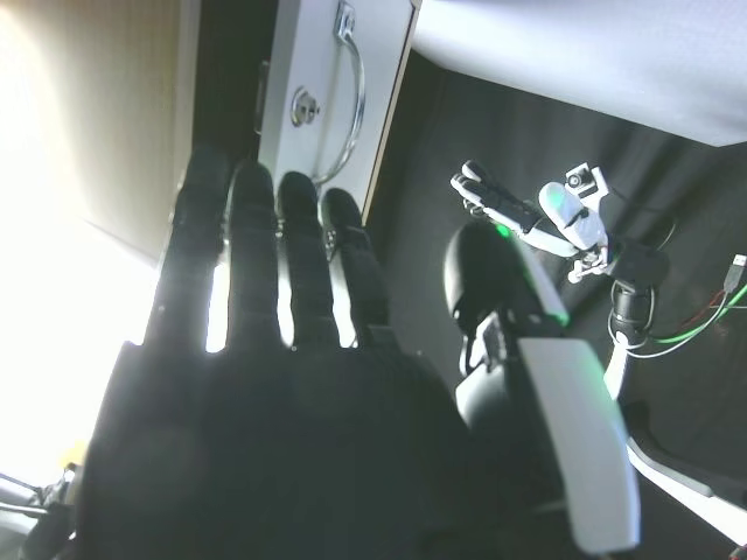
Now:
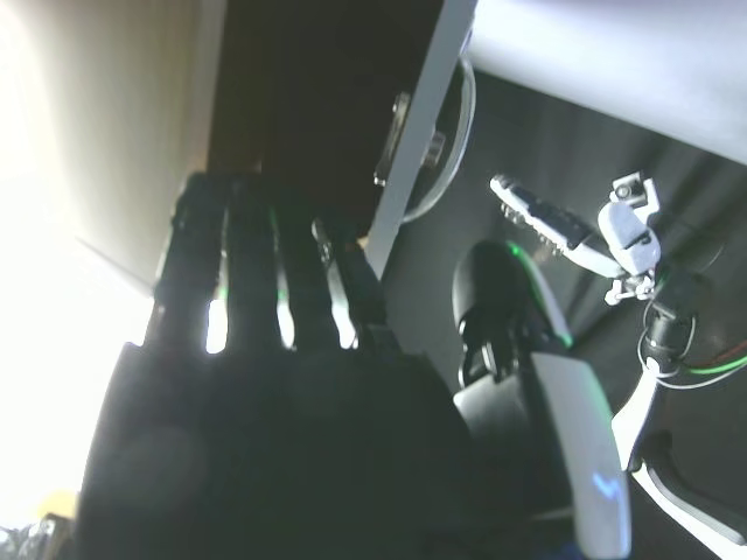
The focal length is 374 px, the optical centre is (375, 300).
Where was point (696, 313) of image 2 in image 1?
[653, 285]
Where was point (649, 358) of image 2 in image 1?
[618, 332]
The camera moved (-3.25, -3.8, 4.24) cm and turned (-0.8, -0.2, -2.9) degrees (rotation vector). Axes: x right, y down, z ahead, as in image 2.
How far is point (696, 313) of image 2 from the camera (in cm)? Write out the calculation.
Same point in image 1: (653, 285)
Lens distortion: too large to triangulate
Depth ≈ 56.3 cm
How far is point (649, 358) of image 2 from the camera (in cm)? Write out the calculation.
Same point in image 1: (618, 332)
Lens distortion: too large to triangulate
Depth ≈ 61.8 cm
